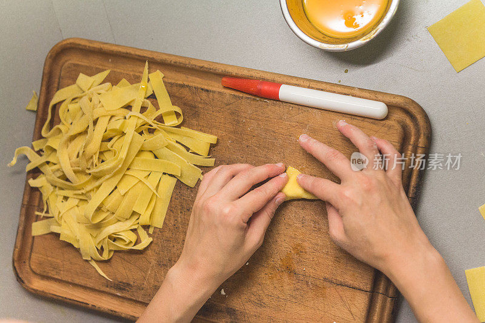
Between the wooden cutting board near [244, 139] and pixel [61, 169], the distance is 215 mm.
Pixel [61, 169] has a depth from the camera of 546 mm.
Seen from the camera, the wooden cutting board near [244, 139] lies at a depth of 519 mm.
The distance separating pixel [339, 219] and pixel [123, 151] is roughly 241 mm.
From where the picture was taken, pixel [339, 219] is about 471 mm away.
As far as I can tell, pixel [123, 151] is 518 mm from the camera.
In this image, the depth of pixel [427, 86] is roughly 516 mm.
